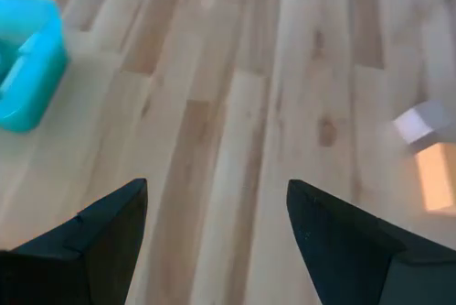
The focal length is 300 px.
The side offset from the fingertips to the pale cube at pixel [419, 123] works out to twenty-one centimetres to the right.
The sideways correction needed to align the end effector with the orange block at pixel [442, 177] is twenty-two centimetres to the right.
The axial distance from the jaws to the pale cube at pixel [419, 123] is eighteen centimetres.
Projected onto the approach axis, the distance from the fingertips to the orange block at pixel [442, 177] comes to fifteen centimetres.
